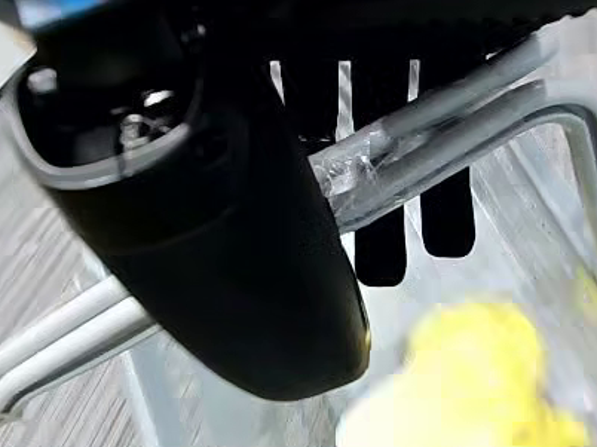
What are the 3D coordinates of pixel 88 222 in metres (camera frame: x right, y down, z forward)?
(-0.027, 0.000, 0.062)

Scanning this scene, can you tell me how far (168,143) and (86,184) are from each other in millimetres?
12

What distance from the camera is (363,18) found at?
0.192 ft

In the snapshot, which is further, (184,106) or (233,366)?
(233,366)

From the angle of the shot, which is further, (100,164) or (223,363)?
(223,363)

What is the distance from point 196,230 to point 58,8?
3.2 cm

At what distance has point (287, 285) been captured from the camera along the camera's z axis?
73mm

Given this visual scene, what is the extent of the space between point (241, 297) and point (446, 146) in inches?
2.04

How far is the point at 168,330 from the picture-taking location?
7.8cm

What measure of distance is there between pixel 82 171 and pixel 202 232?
0.054ft

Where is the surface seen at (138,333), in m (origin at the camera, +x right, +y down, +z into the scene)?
(-0.039, 0.027, 0.119)

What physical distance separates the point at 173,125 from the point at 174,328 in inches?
1.38

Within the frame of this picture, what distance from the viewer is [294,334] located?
79mm

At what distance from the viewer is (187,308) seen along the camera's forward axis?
73mm

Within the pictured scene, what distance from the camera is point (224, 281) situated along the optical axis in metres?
0.07

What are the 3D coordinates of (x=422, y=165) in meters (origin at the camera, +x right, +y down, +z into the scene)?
(0.026, -0.012, 0.092)

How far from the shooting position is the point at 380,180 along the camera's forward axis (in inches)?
3.71

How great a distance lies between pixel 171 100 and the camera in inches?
2.41

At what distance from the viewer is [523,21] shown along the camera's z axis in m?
0.06

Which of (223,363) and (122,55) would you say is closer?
(122,55)

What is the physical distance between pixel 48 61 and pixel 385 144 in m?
0.06
